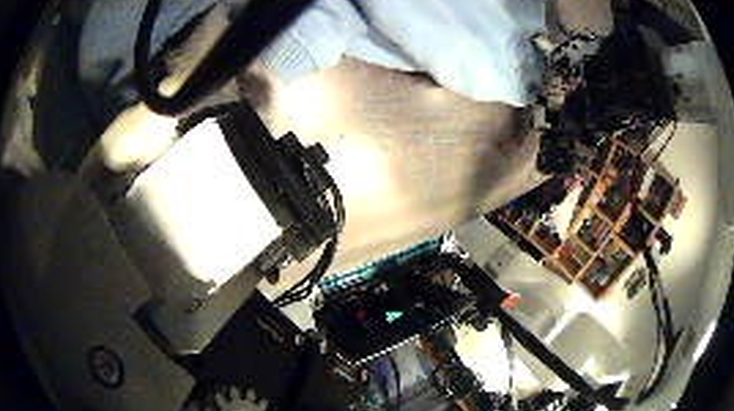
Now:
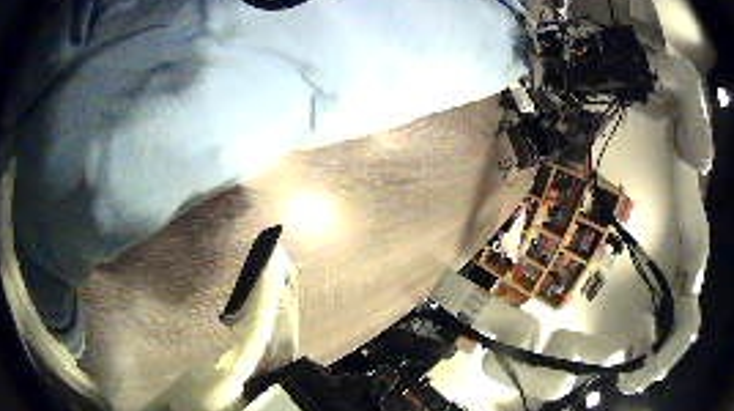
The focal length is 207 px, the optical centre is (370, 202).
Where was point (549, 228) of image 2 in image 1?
[603, 210]
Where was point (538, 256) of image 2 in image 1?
[588, 238]
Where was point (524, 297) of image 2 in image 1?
[566, 280]
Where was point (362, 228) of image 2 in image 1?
[353, 109]
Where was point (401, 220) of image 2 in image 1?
[399, 112]
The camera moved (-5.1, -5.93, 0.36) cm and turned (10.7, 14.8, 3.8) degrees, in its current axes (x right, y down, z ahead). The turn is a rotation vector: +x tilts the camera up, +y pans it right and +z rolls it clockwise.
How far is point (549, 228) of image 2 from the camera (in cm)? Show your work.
Same point in image 1: (603, 210)
Lens distortion: too large to triangulate
Estimated depth ≈ 176.2 cm
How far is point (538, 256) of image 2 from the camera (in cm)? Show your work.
Same point in image 1: (588, 238)
Lens distortion: too large to triangulate
Estimated depth ≈ 190.9 cm
